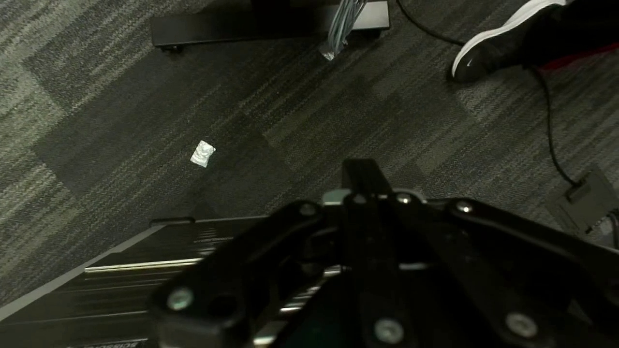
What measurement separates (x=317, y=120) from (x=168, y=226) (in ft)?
1.609

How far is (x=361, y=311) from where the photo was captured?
0.074m

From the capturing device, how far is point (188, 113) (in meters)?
1.001

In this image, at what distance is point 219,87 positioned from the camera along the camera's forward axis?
1.003 metres

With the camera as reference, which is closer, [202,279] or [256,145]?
[202,279]

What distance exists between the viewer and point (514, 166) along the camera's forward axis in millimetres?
1069

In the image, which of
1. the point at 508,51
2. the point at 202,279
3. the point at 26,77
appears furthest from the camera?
the point at 26,77

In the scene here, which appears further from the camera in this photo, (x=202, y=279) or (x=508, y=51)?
(x=508, y=51)

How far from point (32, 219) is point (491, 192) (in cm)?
133.2

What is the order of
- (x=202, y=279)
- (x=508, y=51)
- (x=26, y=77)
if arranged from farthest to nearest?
(x=26, y=77) → (x=508, y=51) → (x=202, y=279)

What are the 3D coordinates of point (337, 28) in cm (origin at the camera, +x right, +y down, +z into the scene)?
(4.3, -24.0, 59.9)

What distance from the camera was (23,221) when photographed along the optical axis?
994 millimetres

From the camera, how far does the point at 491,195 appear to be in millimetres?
1069

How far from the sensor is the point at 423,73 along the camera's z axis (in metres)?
1.036

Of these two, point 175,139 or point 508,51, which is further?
point 175,139

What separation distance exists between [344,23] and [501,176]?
74.6 centimetres

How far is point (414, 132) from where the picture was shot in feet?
3.423

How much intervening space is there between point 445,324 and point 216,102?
3.275 ft

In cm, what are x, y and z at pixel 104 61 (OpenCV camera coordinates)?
(-58.0, -30.4, 98.4)

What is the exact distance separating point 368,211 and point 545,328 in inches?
2.26

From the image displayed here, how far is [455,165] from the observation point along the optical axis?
3.466ft

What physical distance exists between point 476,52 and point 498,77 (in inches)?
7.37

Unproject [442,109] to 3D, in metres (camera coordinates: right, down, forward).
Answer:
(0.384, -0.179, 1.046)
